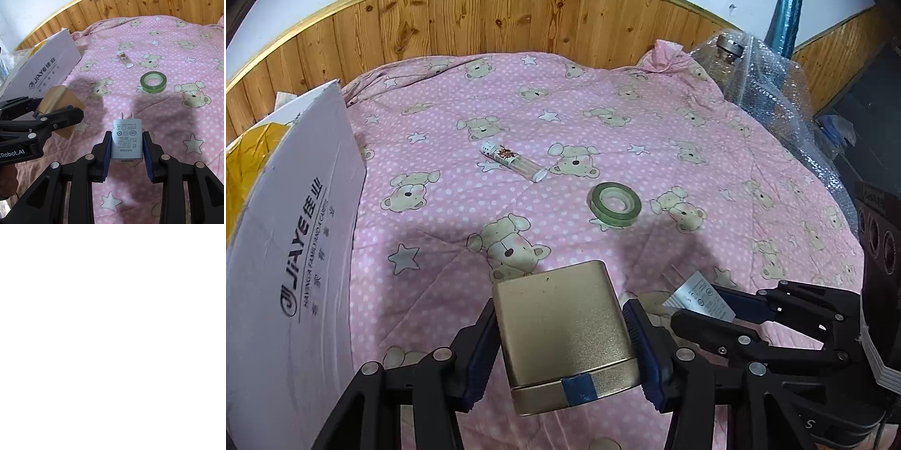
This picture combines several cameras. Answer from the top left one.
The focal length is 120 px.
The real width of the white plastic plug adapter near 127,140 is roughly 29 mm.
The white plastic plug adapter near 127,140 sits 107 mm from the camera.
